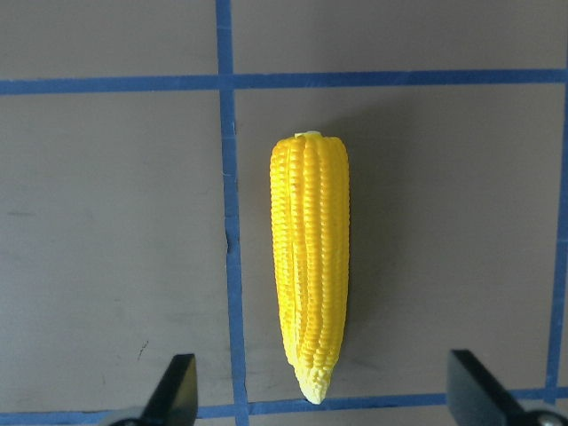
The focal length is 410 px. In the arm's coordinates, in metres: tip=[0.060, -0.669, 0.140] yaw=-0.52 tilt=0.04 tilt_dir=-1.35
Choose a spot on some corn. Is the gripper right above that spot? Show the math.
Corn: at (311, 267)
Where the gripper would land: (301, 285)
Gap right in the image ≈ 0.006 m
Gap up in the image ≈ 0.012 m
Image right, in the arm's axes = (cos(yaw), sin(yaw)) = (cos(-0.52), sin(-0.52)) = (0.868, -0.497)
Image up, in the arm's axes = (-sin(yaw), cos(yaw)) = (0.497, 0.868)
Move = gap right × image right + gap up × image up = 0.006 × (0.868, -0.497) + 0.012 × (0.497, 0.868) = (0.011, 0.007) m
New position = tip + move = (0.060, -0.669) + (0.011, 0.007) = (0.071, -0.662) m
Length of the move = √(0.011² + 0.007²) = 0.013 m
Lined up (within 0.02 m)? 0.013 < 0.02, so yes
